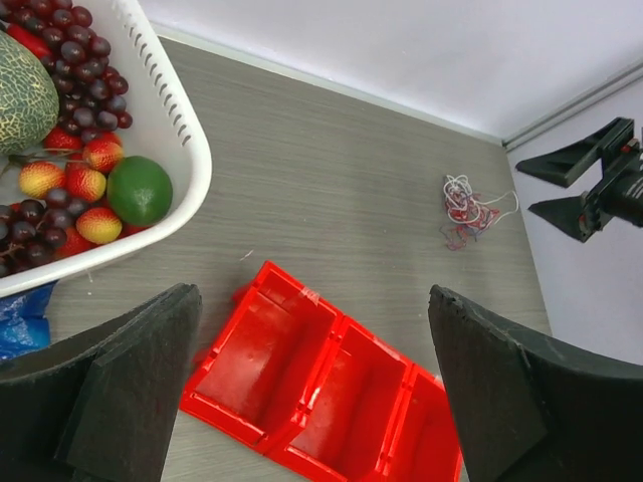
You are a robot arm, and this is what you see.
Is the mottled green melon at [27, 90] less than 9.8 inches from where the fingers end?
No
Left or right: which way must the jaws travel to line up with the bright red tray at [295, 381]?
left
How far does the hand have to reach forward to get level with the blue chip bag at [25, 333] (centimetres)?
Something like 8.6 centimetres.
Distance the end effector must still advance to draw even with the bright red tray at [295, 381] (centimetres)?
Estimated 8.9 centimetres.
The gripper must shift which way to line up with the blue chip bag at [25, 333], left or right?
Left!
